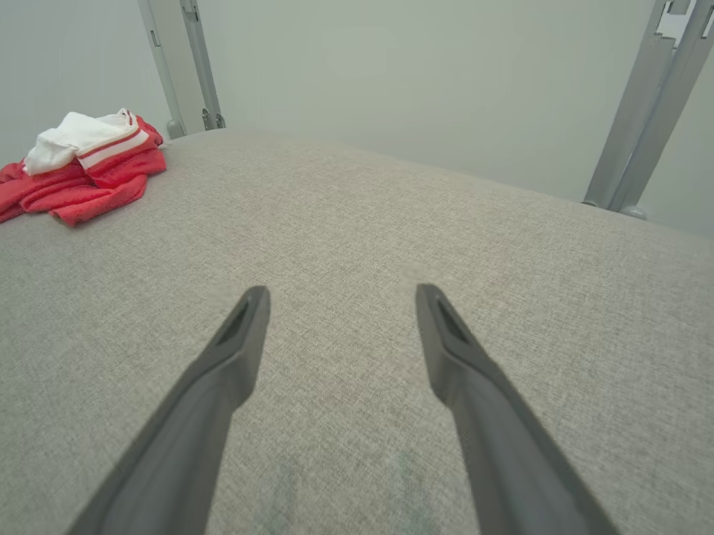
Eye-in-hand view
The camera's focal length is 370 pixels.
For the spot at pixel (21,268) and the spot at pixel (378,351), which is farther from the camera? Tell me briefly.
The spot at pixel (21,268) is more distant.
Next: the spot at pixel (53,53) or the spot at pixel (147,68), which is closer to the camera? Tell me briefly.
Looks like the spot at pixel (53,53).
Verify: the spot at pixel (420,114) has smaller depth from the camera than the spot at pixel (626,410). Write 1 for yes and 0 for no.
0
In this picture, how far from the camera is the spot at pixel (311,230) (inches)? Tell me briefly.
The spot at pixel (311,230) sits about 11 inches away.
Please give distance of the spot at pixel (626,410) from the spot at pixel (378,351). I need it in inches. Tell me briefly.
Just about 4 inches.
